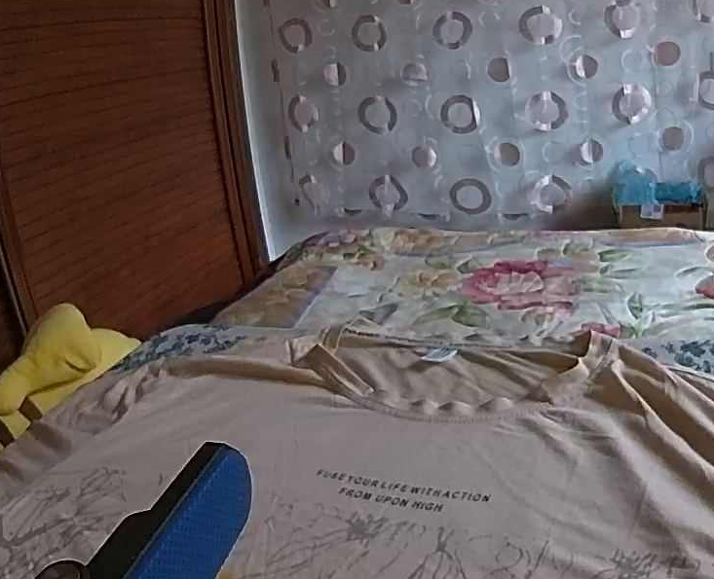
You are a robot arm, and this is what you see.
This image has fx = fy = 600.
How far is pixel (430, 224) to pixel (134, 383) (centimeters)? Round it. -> I get 195 cm.
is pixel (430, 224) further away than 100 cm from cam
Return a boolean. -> true
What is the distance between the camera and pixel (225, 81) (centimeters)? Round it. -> Roughly 148 cm from the viewpoint.
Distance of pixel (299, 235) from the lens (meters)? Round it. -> Estimated at 2.59 m.
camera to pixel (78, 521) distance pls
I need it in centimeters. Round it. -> 32 cm from the camera.
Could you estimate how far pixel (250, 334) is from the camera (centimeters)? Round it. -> 53 cm.
